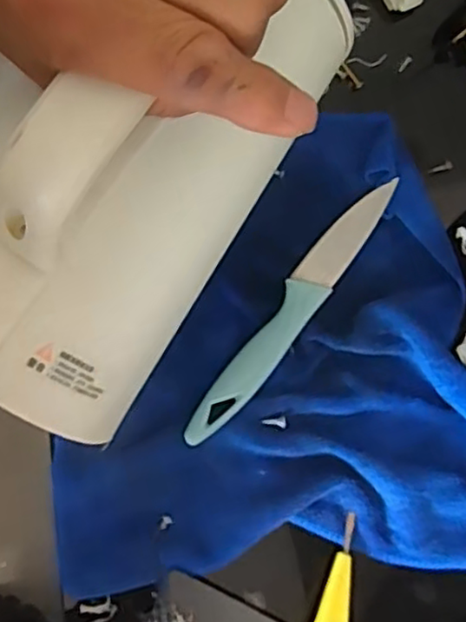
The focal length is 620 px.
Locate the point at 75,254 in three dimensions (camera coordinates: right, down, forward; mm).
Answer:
(-59, -21, 228)

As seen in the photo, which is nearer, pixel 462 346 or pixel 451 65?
pixel 462 346

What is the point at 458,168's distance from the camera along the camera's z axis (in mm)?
431

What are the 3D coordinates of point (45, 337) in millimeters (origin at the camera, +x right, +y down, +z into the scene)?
(-71, 9, 235)

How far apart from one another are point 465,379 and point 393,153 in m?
0.135

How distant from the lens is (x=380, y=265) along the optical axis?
400 mm

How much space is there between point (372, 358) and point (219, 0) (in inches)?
10.40

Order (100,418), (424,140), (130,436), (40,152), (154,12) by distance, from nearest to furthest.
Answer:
(154,12) < (40,152) < (100,418) < (130,436) < (424,140)

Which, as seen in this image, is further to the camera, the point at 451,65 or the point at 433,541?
the point at 451,65

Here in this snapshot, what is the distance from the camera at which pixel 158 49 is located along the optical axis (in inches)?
6.16

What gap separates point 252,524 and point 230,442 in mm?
40

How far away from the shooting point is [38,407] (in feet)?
0.805

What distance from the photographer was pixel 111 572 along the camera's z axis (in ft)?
1.196

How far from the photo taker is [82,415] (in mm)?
260

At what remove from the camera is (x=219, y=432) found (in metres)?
0.370

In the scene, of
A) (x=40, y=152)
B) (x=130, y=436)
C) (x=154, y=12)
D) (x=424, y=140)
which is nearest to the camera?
(x=154, y=12)

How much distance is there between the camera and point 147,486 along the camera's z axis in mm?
365

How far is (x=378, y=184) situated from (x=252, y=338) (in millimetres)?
124

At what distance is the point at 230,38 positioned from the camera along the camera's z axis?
0.165 meters

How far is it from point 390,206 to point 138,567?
24.7 centimetres

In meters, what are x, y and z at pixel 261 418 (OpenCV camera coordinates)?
(0.013, 0.054, 0.375)

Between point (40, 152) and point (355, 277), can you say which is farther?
point (355, 277)

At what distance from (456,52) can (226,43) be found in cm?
34.6
